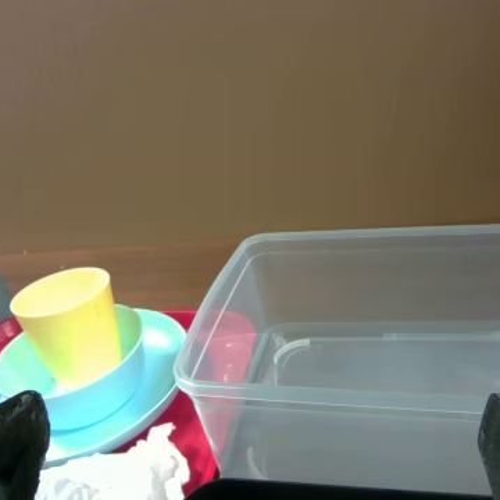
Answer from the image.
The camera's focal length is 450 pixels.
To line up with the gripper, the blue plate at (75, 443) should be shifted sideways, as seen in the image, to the right.
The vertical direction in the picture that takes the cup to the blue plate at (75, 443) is down.
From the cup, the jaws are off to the right as seen in the photo.
